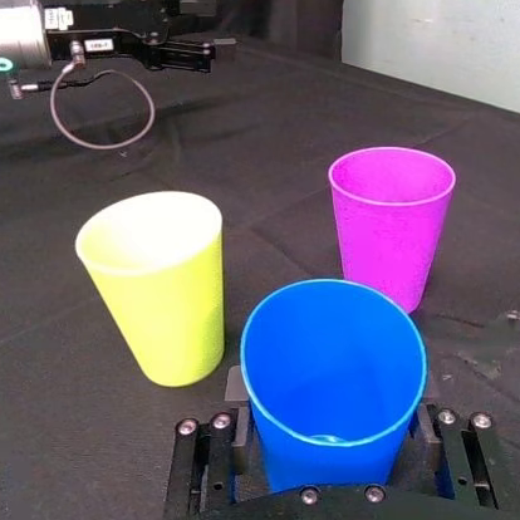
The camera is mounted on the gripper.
Prompt: To grasp the yellow-green cup @ <148, 250>, what opening width is needed (inches)? Roughly is fine. Number only.
Response: 2

Prompt: Which is at a greater distance from the camera, the purple cup @ <391, 191> or the blue cup @ <333, 354>?
Response: purple cup

